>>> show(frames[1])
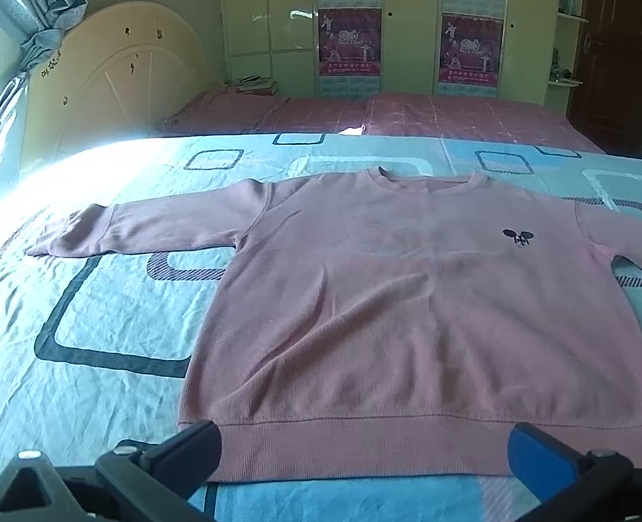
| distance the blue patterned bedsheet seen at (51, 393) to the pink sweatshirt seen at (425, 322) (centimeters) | 40 |
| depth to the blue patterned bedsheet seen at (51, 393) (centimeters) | 38 |
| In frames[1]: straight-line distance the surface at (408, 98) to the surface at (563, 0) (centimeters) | 164 |
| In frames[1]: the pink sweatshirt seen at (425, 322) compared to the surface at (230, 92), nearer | pink sweatshirt seen at (425, 322) |
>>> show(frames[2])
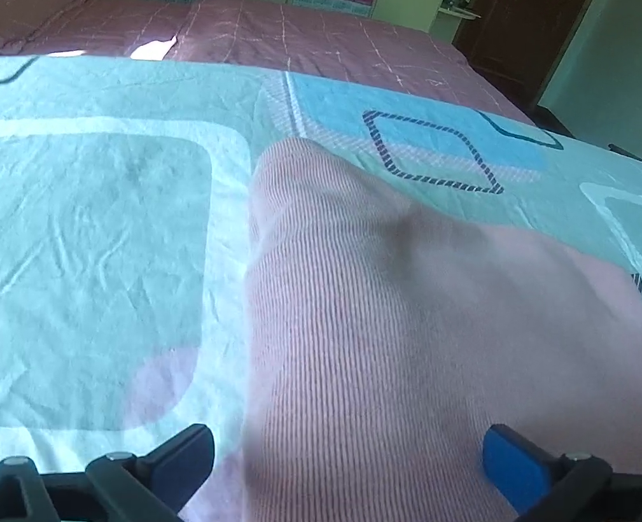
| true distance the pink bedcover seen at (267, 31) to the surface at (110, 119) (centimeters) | 111 |
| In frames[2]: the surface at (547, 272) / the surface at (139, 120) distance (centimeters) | 29 |
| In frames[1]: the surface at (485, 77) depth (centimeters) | 255 |
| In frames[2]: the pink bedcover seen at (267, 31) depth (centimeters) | 126 |
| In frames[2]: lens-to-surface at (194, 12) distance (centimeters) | 135 |
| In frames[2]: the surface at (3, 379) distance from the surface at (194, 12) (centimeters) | 149 |
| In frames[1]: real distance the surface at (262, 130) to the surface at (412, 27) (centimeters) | 131 |
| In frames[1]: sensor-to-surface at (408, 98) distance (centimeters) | 208 |
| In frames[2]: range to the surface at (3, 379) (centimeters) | 16 |
